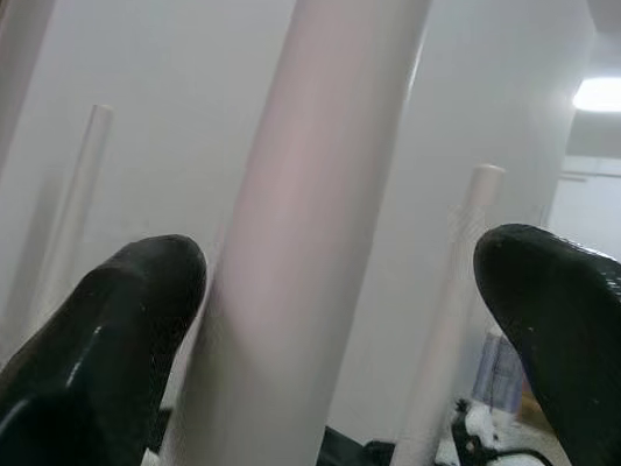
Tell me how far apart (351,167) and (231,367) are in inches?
1.66

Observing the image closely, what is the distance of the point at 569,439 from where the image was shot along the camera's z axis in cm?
7.4

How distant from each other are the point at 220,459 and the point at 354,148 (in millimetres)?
60

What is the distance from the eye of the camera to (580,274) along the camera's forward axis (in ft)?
0.230

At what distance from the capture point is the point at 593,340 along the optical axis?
0.223 feet

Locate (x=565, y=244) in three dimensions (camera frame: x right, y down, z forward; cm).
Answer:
(4.3, 0.2, 8.2)

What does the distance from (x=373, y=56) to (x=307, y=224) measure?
0.035 meters

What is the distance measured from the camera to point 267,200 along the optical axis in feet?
0.294

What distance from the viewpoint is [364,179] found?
0.089 meters

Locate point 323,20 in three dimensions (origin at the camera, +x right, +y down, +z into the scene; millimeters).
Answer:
(3, -42, 93)

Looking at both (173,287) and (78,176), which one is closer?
(173,287)

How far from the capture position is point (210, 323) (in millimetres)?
89

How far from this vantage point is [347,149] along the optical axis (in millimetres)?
87

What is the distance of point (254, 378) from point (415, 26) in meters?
0.075

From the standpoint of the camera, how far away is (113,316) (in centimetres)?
6.4

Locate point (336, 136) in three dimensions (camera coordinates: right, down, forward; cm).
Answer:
(0.5, -1.8, 8.7)

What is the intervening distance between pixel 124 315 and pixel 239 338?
0.026 m

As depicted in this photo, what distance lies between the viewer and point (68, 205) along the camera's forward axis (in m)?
0.586

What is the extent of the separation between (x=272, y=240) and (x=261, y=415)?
0.031 meters

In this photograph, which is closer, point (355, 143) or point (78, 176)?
point (355, 143)
